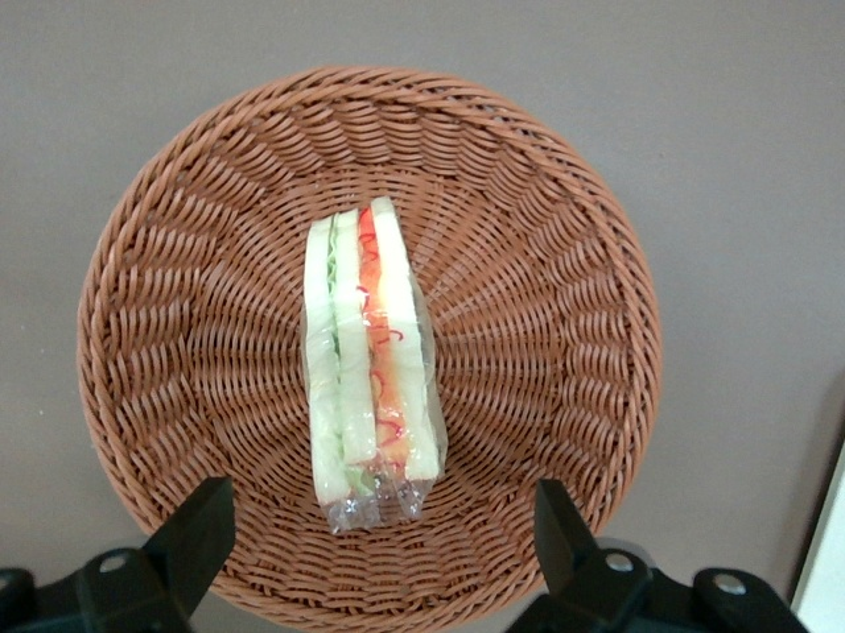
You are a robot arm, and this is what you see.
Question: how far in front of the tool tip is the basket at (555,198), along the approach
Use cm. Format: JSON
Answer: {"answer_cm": 10.9}

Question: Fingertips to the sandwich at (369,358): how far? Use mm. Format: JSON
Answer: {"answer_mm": 58}

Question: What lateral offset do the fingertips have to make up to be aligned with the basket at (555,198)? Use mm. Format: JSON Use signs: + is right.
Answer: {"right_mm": 77}

